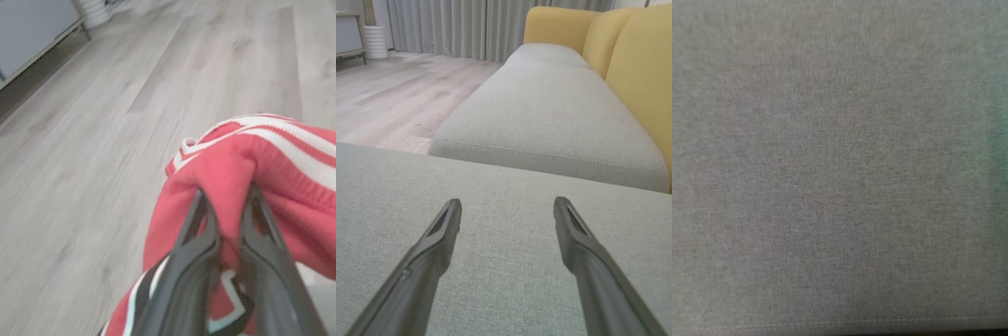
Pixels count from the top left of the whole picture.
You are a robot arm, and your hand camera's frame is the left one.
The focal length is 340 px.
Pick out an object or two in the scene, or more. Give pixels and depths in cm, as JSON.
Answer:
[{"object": "wooden floor", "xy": [59, 178], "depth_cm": 128.2}]

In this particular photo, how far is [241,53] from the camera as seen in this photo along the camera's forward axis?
1574mm

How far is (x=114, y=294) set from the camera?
808 millimetres

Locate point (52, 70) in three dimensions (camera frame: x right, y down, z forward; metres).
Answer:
(-0.722, -0.620, 2.312)

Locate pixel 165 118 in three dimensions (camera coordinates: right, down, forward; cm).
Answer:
(-0.7, -19.3, 135.2)

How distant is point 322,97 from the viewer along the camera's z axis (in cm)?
108.1

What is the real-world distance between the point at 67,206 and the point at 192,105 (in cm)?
58.6

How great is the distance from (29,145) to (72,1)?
1.375m

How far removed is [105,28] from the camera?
8.961ft

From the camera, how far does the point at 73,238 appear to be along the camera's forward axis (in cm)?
101.2

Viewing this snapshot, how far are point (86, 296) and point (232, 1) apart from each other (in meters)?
2.107

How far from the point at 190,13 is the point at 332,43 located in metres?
1.263

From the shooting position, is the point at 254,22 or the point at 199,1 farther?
the point at 199,1

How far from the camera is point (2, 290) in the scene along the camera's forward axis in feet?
3.144

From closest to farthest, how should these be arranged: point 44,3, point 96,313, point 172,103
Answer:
point 96,313, point 172,103, point 44,3

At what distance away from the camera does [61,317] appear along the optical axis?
0.817 m

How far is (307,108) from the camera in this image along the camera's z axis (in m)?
1.065

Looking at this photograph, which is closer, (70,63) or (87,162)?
(87,162)
